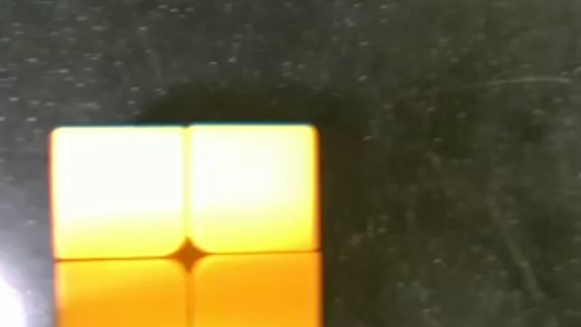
depth to the point at <136, 15> - 152 mm
sensor-to-cube seen at <186, 255> distance - 102 mm
d(the point at <173, 104>, the cube seen at <186, 255>) - 62 mm
distance from camera to the point at <267, 77> - 158 mm
depth at the point at <571, 217> - 174 mm
